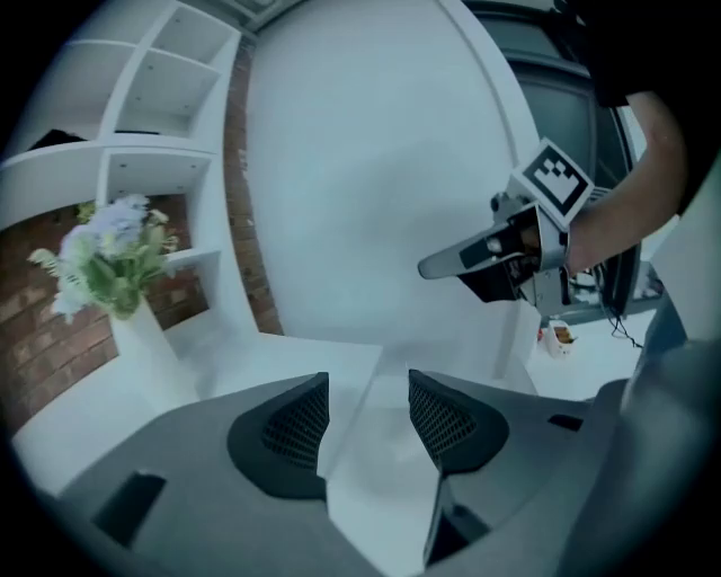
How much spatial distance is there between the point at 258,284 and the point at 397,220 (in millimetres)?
660

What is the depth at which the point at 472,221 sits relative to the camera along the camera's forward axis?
17.43 inches

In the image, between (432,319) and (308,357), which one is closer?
(308,357)

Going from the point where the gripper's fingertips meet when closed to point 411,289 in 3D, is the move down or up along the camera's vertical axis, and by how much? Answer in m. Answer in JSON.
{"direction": "up", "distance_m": 0.051}

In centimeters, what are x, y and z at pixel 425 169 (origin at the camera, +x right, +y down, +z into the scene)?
(18.3, -36.0, 43.7)

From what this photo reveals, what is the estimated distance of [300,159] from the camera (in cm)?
53.9

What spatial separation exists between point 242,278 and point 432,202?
78.3 cm

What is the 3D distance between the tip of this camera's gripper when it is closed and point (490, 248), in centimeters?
13.3

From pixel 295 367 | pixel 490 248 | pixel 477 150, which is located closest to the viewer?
pixel 490 248

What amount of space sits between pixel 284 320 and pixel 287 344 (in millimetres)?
525

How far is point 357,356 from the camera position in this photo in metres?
0.282

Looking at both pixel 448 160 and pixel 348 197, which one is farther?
pixel 348 197

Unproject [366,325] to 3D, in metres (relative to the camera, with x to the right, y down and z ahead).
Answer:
(0.009, 0.146, 0.664)

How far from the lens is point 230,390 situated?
0.708 feet

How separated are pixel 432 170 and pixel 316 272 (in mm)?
542

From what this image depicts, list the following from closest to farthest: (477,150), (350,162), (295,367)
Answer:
(295,367), (477,150), (350,162)

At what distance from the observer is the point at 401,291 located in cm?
58.0

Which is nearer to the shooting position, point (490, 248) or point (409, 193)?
point (490, 248)

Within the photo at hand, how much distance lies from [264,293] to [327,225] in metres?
0.453

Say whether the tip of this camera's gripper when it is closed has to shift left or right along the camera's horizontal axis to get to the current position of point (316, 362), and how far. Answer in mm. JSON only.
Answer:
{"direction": "left", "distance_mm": 93}

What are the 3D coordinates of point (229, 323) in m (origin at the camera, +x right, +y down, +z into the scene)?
(-0.403, 0.106, 0.424)

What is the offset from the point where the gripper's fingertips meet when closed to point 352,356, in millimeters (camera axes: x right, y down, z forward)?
(-30, 66, 174)

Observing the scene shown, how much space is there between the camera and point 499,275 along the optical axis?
15.6cm

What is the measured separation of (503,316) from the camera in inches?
19.37

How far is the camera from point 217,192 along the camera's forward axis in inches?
12.13

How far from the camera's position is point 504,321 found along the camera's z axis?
1.626 feet

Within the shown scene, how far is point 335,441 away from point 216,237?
485 mm
